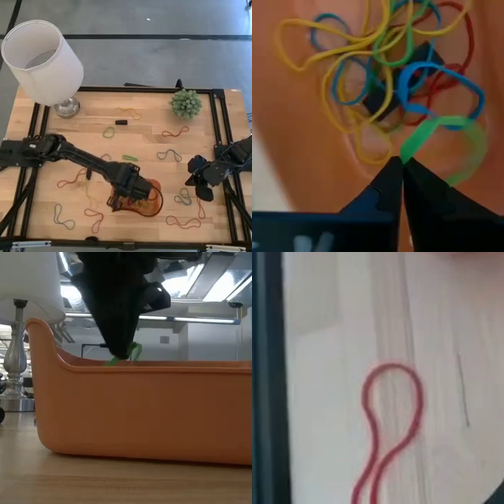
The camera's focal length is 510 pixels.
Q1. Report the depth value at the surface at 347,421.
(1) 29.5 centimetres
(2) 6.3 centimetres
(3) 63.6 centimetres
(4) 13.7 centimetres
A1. (1) 29.5 centimetres

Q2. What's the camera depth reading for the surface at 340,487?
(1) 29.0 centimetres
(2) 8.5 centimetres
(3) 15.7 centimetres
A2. (1) 29.0 centimetres

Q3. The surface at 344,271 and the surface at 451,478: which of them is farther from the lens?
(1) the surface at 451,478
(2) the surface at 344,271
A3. (2) the surface at 344,271

